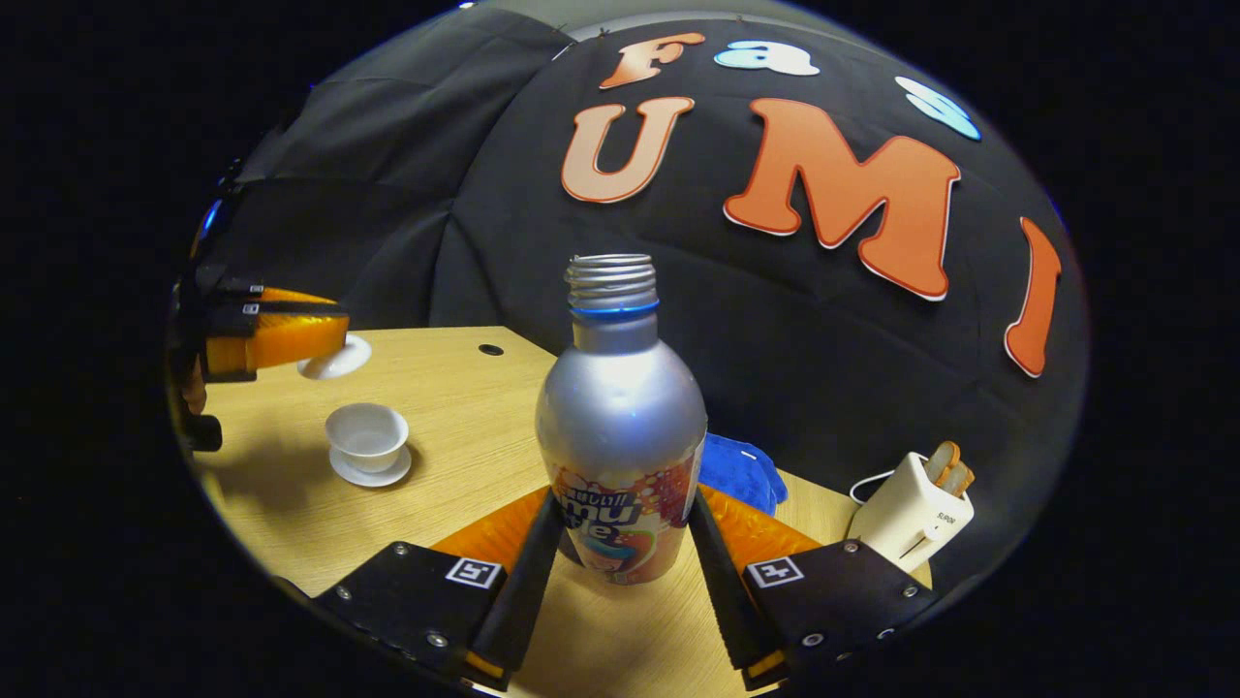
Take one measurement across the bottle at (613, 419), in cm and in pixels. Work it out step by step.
Physical size ≈ 5.3 cm
Edges: (538, 439), (701, 397)
Apparent size = √((701 − 538)² + (439 − 397)²) = 168 px
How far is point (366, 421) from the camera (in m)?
0.210
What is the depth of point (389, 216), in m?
0.544
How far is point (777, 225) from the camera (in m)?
0.337
